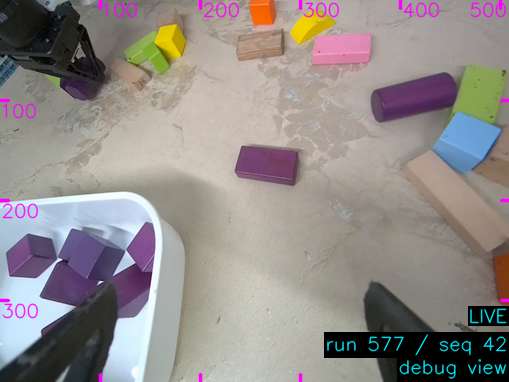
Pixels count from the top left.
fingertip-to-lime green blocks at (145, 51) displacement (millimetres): left by 140 / up by 56 / forward by 322
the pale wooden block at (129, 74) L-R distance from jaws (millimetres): left by 169
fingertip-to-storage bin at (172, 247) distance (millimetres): 125
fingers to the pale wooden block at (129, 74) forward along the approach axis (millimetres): 321
